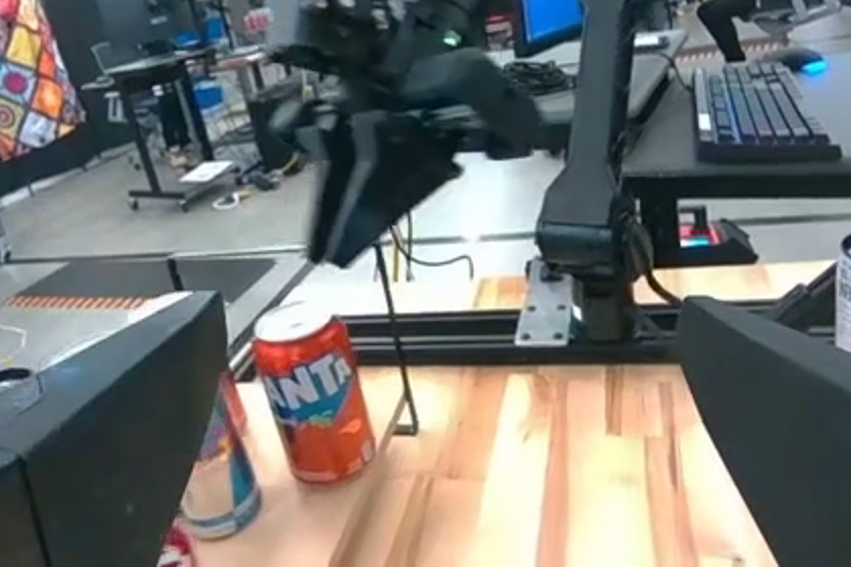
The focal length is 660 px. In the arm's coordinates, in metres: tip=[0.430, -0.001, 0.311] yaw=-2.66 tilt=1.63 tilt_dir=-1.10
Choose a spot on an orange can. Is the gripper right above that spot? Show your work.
Orange can: pixel (313, 417)
Where the gripper would land: below the image
Gap right in the image ~ -0.100 m
Gap up in the image ~ 0.287 m
Image right, in the arm's axes = (cos(yaw), sin(yaw)) = (cos(-2.66), sin(-2.66)) = (-0.886, -0.463)
Image up, in the arm's axes = (-sin(yaw), cos(yaw)) = (0.463, -0.886)
Move = gap right * image right + gap up * image up = -0.100 * (-0.886, -0.463) + 0.287 * (0.463, -0.886) = (0.221, -0.208) m
Target = tip + move = (0.430, -0.001) + (0.221, -0.208) = (0.651, -0.209) m
Length of the move = sqrt(0.221**2 + (-0.208)**2) = 0.303 m
Lined up (within 0.02 m)? 0.303 >= 0.02, so no
